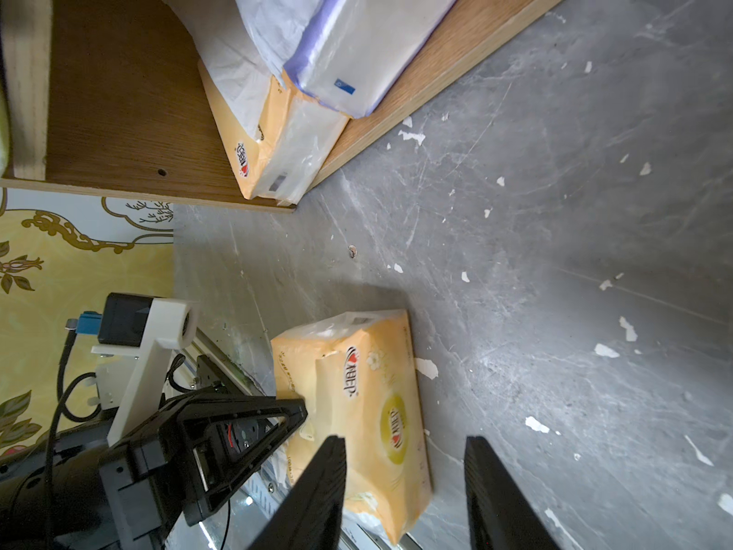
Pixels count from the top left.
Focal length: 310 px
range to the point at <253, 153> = 22.9 cm
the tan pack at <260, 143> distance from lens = 21.5 cm
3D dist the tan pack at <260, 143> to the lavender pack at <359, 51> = 8.9 cm
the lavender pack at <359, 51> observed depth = 16.1 cm
